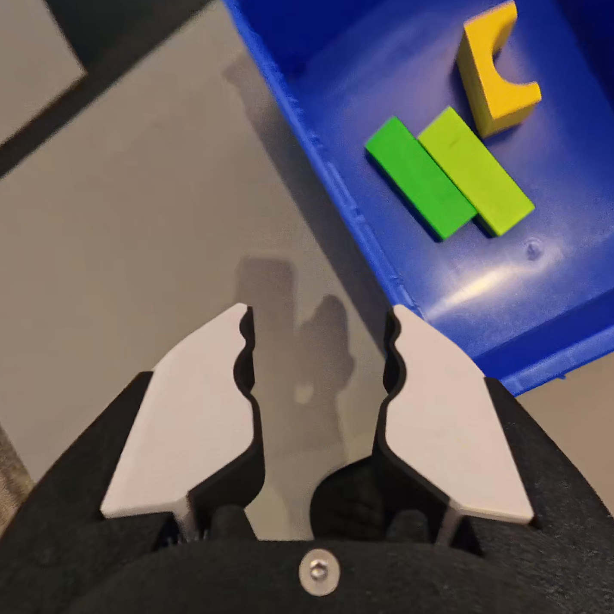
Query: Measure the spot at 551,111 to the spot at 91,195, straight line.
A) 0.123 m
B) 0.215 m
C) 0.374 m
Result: C)
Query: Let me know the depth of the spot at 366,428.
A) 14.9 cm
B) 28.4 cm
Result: B)
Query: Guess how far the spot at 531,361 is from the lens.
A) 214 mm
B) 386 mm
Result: A)
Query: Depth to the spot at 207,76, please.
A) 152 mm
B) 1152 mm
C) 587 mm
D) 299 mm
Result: D)
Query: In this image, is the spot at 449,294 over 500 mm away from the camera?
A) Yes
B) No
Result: B)
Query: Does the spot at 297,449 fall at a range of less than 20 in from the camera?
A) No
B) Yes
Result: B)
